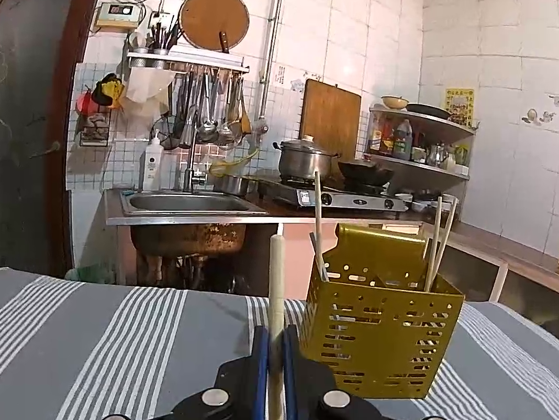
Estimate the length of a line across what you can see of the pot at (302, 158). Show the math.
Actual size ≈ 25.0 cm
Edges: (278, 165), (332, 154)
Size in the image = √((332 - 278)² + (165 - 154)²) = 55 px
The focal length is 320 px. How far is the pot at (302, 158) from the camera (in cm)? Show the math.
Depth = focal length · actual size / size in the image = 320 · 25.0 / 55 = 145.5 cm
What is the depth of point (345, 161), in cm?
163.9
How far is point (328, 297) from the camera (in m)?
0.281
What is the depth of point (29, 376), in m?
0.243
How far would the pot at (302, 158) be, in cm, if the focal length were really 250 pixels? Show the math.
Depth = focal length · actual size / size in the image = 250 · 25.0 / 55 = 113.6 cm
